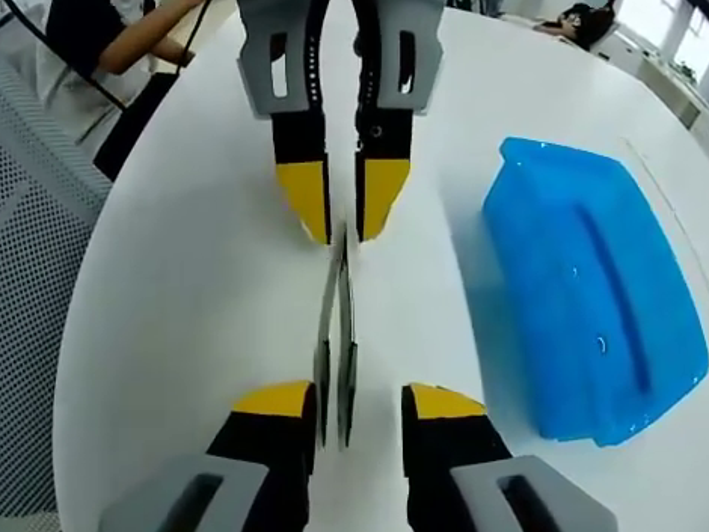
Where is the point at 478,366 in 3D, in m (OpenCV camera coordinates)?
(0.062, 0.052, 0.146)

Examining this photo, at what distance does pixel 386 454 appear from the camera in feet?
0.402

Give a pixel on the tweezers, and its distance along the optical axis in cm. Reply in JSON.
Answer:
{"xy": [346, 327], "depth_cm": 15.1}

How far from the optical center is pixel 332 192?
194mm

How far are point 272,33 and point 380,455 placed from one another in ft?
0.595

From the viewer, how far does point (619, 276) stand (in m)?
0.173

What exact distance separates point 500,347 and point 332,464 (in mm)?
101

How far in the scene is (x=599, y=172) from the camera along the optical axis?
0.173 m

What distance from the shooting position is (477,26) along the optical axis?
44.0cm

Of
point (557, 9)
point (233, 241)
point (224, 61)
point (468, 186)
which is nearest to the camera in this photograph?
point (233, 241)

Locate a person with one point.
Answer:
(127,8)

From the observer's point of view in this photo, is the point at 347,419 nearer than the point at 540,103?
Yes

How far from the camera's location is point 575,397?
10.4 cm

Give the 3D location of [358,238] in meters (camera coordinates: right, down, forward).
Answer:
(0.002, -0.015, 0.178)

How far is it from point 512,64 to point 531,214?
370mm

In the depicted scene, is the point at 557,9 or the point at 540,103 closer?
the point at 540,103

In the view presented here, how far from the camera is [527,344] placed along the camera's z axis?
5.79 inches

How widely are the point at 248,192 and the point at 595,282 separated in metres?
0.239

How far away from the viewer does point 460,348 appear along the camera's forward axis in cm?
15.0
